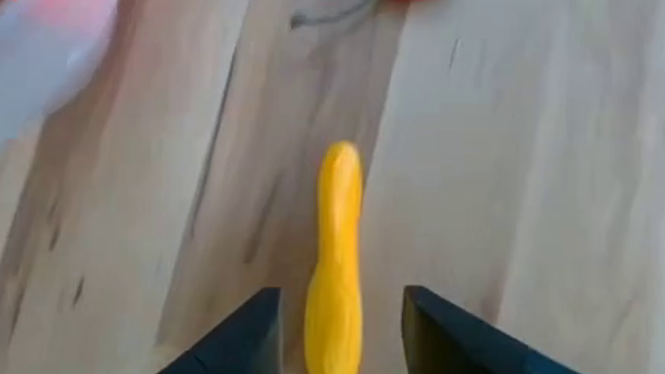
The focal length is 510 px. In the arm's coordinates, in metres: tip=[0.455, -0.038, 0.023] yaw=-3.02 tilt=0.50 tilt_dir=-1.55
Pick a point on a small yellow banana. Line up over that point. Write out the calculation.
Small yellow banana: at (337, 270)
Where the gripper would land: (343, 306)
Offset right in the picture ≈ -0.002 m
Offset up in the picture ≈ 0.008 m
Picture right, in the arm's axes = (cos(yaw), sin(yaw)) = (cos(-3.02), sin(-3.02)) = (-0.993, -0.121)
Picture up, in the arm's axes = (-sin(yaw), cos(yaw)) = (0.121, -0.993)
Move = offset right * picture right + offset up * picture up = -0.002 * (-0.993, -0.121) + 0.008 * (0.121, -0.993) = (0.003, -0.008) m
New position = tip + move = (0.455, -0.038) + (0.003, -0.008) = (0.458, -0.046) m
Distance to move = sqrt(0.003^2 + (-0.008)^2) = 0.009 m
Lined up already (within 0.02 m)? 0.009 < 0.02, so yes
